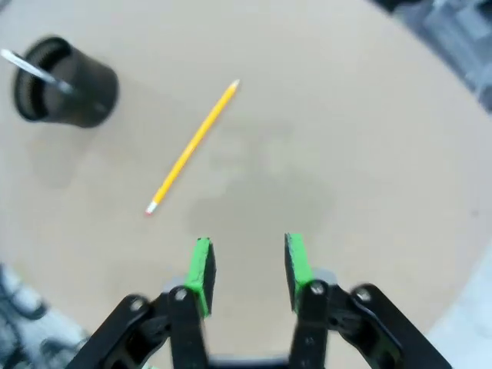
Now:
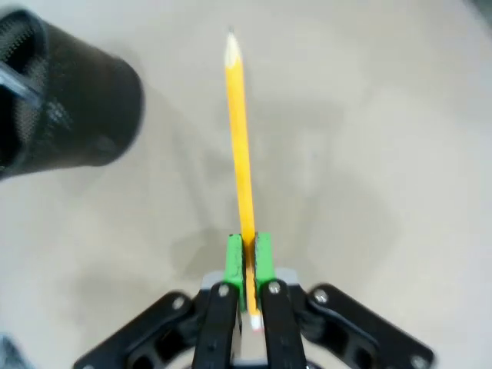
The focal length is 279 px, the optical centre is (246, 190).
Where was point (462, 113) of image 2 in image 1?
[310, 27]
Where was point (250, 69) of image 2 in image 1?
[170, 46]
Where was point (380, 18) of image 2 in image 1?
out of view
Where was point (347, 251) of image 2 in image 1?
[256, 130]
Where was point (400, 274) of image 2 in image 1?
[302, 138]
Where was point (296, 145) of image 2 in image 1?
[204, 77]
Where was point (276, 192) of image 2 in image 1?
[200, 106]
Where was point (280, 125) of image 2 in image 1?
[193, 70]
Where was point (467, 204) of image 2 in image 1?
[337, 81]
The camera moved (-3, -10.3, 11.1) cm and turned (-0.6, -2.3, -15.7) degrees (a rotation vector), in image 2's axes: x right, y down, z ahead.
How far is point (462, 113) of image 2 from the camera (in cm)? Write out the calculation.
Match in image 1: (310, 27)
Lens distortion: too large to triangulate
Depth: about 16.0 cm
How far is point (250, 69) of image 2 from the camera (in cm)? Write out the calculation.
Match in image 1: (170, 46)
Lens distortion: too large to triangulate
Depth: about 16.5 cm
